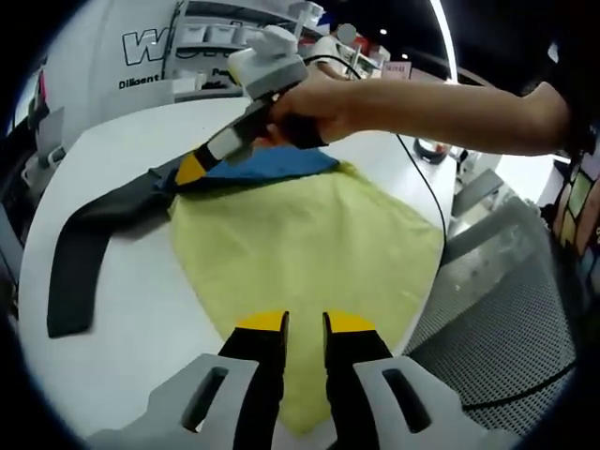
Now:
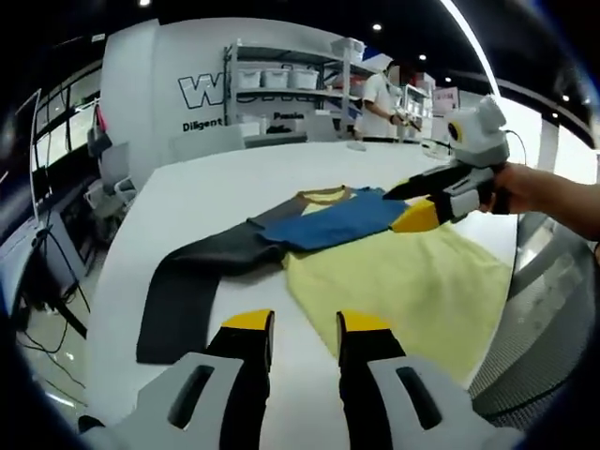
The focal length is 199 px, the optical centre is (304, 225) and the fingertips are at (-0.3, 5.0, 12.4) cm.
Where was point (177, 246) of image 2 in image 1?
[82, 204]
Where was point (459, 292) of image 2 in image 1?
[382, 255]
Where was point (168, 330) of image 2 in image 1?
[69, 297]
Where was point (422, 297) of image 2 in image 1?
[335, 258]
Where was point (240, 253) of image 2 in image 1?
[126, 205]
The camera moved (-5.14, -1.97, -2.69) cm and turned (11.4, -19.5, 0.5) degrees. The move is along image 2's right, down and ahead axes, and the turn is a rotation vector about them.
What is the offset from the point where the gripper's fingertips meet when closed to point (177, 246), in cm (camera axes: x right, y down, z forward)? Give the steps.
Match in image 1: (82, 204)
Lens distortion: too large to triangulate
Depth ≈ 28.1 cm
Right of the camera ≈ -21.1 cm
Down from the camera ≈ 3.5 cm
Offset = (right, down, depth) - fingertips = (-21.1, 3.5, 28.1) - (-0.3, 5.0, 12.4) = (-20.8, -1.5, 15.7) cm
Between the fingers? no
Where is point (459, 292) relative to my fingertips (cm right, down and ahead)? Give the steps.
Match in image 1: (382, 255)
Lens distortion: too large to triangulate
Depth ≈ 19.9 cm
Right of the camera ≈ 21.3 cm
Down from the camera ≈ 9.3 cm
Offset = (right, down, depth) - fingertips = (21.3, 9.3, 19.9) - (-0.3, 5.0, 12.4) = (21.6, 4.3, 7.5) cm
Between the fingers? no
